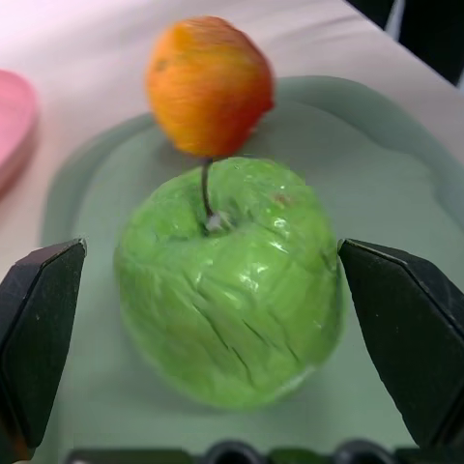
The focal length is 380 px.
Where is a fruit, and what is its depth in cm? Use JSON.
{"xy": [211, 81], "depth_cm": 17.4}
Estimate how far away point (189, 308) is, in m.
0.088
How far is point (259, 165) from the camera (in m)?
0.110
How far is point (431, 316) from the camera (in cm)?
6.8
